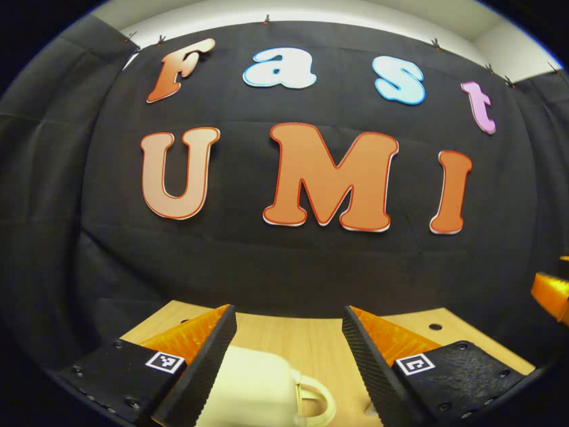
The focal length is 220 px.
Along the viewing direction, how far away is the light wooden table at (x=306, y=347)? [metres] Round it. Roughly 0.54 m from the viewpoint.
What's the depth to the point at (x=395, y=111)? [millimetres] 575 mm or so.
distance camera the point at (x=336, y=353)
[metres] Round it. 0.50 m, roughly.
